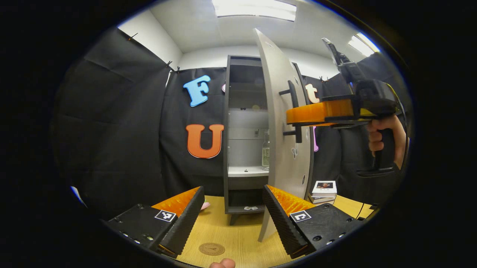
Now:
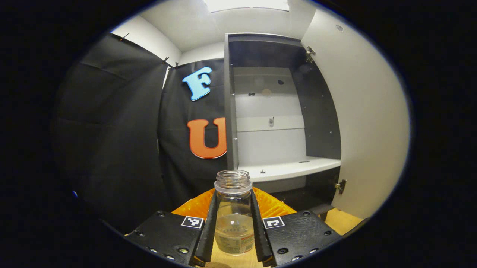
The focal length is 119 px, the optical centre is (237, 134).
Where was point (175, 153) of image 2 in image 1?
[173, 152]
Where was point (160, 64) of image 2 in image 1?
[163, 68]
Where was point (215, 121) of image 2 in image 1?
[210, 127]
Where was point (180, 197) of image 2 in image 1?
[175, 191]
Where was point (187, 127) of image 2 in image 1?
[186, 130]
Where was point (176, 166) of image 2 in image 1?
[174, 163]
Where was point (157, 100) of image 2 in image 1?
[159, 103]
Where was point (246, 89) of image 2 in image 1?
[239, 103]
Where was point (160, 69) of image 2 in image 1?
[163, 72]
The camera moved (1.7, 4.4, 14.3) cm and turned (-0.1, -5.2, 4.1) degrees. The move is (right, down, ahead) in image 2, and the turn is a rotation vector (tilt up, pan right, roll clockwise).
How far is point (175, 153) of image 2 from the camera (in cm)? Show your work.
Same point in image 1: (173, 152)
Lens distortion: too large to triangulate
Estimated depth ≈ 72.7 cm
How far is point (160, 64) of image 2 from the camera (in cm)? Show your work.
Same point in image 1: (163, 68)
Lens distortion: too large to triangulate
Estimated depth ≈ 70.4 cm
